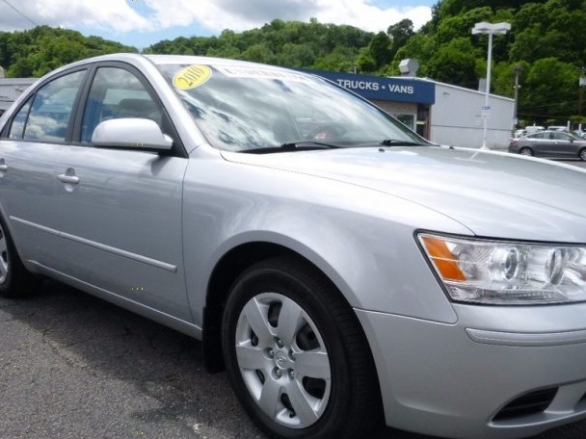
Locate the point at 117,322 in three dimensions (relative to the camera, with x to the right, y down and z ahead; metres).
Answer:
(-1.12, 0.66, 3.80)

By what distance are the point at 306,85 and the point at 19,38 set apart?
51941mm

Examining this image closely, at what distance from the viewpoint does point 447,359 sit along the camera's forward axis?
1.73 m

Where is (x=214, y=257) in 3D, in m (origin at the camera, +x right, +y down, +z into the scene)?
(-0.31, 0.15, 2.36)

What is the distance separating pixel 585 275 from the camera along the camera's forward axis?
1.79 m

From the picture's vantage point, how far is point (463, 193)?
6.51 ft

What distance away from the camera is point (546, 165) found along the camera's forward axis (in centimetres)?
280

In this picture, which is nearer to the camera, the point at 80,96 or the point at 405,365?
the point at 405,365

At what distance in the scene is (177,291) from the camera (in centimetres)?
262

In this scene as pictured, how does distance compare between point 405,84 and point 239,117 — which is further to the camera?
point 405,84

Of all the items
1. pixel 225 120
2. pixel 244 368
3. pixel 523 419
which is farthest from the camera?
pixel 225 120

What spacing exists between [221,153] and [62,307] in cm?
225

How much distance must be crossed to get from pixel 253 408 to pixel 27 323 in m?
2.14

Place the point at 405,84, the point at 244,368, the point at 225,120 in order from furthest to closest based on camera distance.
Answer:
the point at 405,84, the point at 225,120, the point at 244,368

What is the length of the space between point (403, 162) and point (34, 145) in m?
2.44

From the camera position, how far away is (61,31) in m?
32.6

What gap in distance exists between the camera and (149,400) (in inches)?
107

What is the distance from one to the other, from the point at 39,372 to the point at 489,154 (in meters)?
2.58

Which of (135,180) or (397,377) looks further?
(135,180)

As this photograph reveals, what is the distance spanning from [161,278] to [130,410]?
59 centimetres

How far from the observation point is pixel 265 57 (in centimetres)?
6991

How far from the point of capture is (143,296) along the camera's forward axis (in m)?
2.85

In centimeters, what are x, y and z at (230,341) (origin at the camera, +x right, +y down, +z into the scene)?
(-25, 49, 236)
